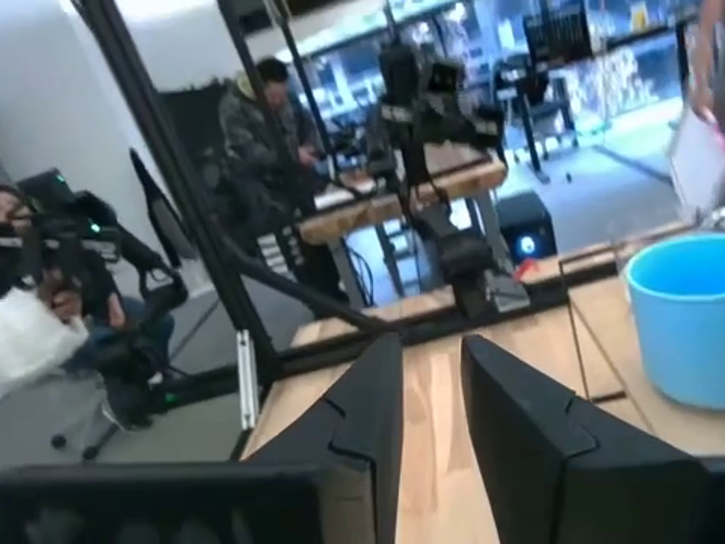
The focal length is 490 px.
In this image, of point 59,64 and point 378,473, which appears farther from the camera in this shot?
point 59,64

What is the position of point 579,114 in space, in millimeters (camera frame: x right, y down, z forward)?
(1970, -1435, 4331)

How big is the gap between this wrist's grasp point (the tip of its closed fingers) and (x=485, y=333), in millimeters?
671

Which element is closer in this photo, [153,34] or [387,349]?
[387,349]

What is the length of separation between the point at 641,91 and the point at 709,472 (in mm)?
5110

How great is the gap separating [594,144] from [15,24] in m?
4.82

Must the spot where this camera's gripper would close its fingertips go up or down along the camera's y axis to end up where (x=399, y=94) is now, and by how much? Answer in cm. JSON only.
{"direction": "up", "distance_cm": 25.0}

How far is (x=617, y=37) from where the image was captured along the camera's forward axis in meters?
4.04

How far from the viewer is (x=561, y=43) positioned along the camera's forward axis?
157.30 inches

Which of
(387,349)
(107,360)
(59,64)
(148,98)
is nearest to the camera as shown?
(387,349)

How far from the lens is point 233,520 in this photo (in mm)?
37

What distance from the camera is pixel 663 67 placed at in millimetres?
4110

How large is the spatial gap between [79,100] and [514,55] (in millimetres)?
3541

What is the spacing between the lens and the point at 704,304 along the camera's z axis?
255 millimetres

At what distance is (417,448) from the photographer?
57.7cm

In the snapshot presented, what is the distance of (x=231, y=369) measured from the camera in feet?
2.94

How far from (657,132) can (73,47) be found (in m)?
4.89

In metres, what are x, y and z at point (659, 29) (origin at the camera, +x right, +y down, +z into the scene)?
(2.520, -2.060, 3.978)

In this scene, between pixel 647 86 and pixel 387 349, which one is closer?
pixel 387 349

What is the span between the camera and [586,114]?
432.1 cm

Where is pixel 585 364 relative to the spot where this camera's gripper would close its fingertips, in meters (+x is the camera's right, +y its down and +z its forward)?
(0.261, 0.098, 0.489)

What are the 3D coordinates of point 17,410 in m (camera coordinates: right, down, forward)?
(-2.338, 0.940, 3.481)

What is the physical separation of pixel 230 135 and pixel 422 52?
159.4cm

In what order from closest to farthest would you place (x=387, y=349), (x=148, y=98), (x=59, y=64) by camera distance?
1. (x=387, y=349)
2. (x=148, y=98)
3. (x=59, y=64)

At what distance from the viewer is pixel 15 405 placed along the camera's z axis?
139.74 inches

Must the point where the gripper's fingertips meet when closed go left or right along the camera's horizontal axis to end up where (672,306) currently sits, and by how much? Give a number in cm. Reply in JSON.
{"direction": "right", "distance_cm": 16.0}

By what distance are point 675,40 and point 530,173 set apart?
1.64 metres
